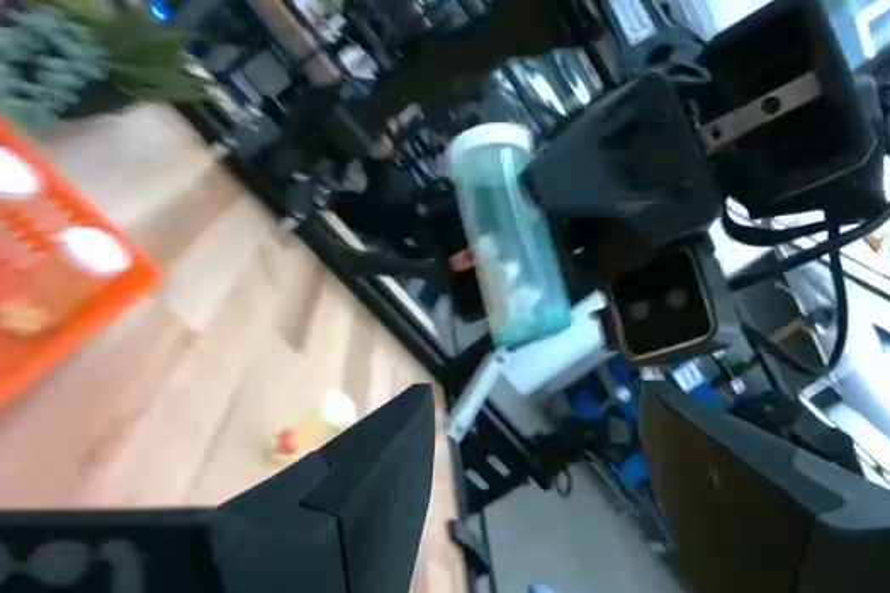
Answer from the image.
In a camera coordinate system whose z axis points into the scene, would the bottle at pixel (520, 281) sit at a higher z than the round white cap at pixel (94, 252)? Answer in JSON.
Answer:
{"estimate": "no"}
Shove the round white cap at pixel (94, 252) toward the bottle at pixel (520, 281): does it go right or left in this picture? Answer in JSON.
Answer:
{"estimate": "right"}
If the image were flipped vertically, which would be further left, the bottle at pixel (520, 281) or the round white cap at pixel (94, 252)? Answer in JSON.
Answer:
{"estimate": "the round white cap"}
Would the round white cap at pixel (94, 252) need a longer hook than the bottle at pixel (520, 281) to pull it in to the camera? Answer in JSON.
Answer:
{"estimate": "yes"}
